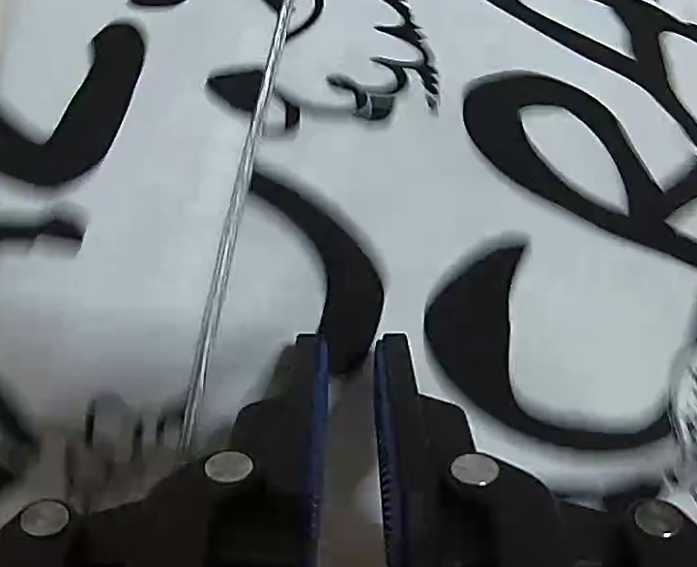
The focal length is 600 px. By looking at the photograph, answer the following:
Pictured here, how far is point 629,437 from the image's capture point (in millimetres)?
167

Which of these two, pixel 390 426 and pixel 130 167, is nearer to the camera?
pixel 390 426

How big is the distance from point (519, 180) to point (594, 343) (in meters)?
0.055

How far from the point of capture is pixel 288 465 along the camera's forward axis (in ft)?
0.277

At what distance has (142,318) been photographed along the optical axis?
0.139 metres

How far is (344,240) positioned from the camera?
0.156 m

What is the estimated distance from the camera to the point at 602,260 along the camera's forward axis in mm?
176

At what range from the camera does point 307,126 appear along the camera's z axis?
0.523 feet

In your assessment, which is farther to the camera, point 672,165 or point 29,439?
point 672,165

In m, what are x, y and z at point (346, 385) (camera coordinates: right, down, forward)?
(0.000, 0.025, 0.146)

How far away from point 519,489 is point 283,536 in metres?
0.032

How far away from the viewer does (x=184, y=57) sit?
154 millimetres

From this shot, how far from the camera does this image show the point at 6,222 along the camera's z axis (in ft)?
0.441

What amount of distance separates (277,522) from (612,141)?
170mm

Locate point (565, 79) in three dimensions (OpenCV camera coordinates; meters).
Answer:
(0.075, -0.068, 0.187)

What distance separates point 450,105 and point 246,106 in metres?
0.062

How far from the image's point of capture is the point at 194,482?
0.078m

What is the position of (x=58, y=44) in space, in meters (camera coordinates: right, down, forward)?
(-0.083, -0.065, 0.144)

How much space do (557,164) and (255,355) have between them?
11.0 centimetres

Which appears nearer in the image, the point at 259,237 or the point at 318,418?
the point at 318,418

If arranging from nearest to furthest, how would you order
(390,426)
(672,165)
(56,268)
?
(390,426) < (56,268) < (672,165)

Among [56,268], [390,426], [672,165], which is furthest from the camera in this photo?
[672,165]

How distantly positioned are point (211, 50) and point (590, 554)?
152mm
